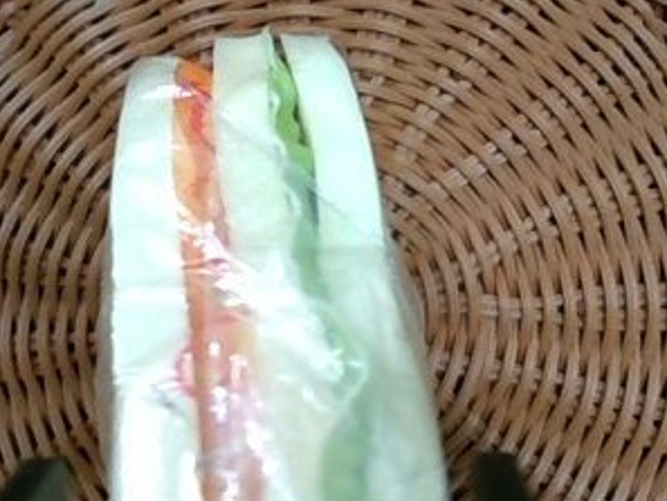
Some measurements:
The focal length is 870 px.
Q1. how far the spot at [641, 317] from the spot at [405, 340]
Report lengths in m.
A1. 0.083

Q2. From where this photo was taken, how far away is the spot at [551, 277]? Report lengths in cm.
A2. 20.9

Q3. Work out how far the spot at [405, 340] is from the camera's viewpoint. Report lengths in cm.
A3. 15.1

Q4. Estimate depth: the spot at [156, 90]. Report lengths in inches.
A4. 6.7

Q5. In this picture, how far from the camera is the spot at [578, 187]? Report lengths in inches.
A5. 8.2

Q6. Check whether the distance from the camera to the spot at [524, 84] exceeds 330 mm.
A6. nope

